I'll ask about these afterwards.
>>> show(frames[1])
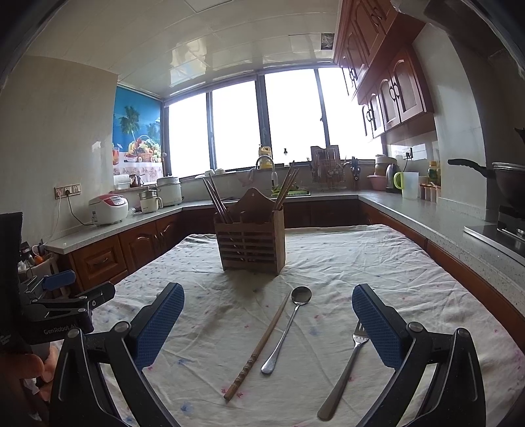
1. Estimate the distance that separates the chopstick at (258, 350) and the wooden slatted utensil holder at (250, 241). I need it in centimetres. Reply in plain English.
About 24.7 centimeters, straight-line.
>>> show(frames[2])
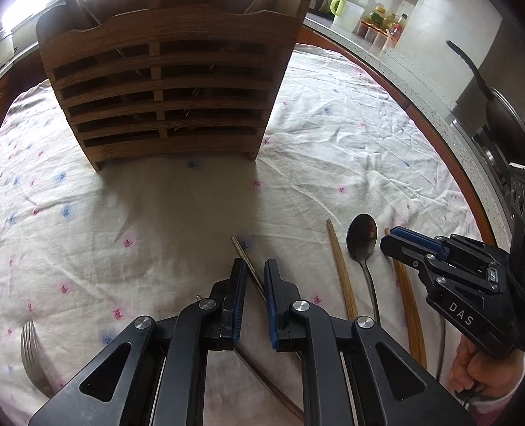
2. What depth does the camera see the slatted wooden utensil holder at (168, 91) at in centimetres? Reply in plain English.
It's roughly 9.8 centimeters from the lens.
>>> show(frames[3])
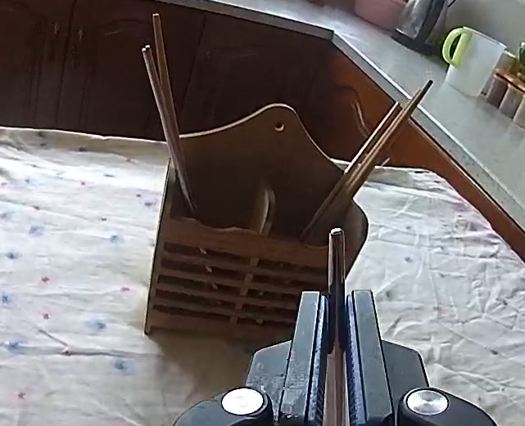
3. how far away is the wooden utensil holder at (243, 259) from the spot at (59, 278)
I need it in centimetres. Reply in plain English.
It's about 17.0 centimeters.
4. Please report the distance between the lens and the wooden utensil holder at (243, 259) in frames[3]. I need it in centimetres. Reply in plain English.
36.2 centimeters.
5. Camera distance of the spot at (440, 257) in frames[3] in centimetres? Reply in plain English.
Close to 61.8 centimeters.
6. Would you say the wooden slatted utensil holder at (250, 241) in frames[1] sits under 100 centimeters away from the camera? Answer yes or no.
yes
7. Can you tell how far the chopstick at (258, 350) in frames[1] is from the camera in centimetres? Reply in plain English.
Somewhere near 22.0 centimeters.
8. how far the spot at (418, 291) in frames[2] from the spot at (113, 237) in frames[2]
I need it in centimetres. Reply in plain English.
Somewhere around 25.4 centimeters.
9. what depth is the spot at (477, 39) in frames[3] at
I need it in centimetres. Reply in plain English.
114.6 centimeters.
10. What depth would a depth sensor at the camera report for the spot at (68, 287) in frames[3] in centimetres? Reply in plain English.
About 40.5 centimeters from the camera.
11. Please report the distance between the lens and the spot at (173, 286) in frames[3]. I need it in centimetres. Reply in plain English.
Its depth is about 37.0 centimeters.
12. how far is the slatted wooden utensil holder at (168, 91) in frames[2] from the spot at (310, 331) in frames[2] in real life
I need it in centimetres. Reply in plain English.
About 13.7 centimeters.
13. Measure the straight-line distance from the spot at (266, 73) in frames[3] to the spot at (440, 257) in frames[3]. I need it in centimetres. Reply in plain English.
About 92.5 centimeters apart.
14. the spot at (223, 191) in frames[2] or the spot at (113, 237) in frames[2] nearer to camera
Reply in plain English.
Should be the spot at (113, 237) in frames[2].
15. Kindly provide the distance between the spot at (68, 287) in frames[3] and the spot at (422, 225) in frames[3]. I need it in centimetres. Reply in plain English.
About 47.0 centimeters.
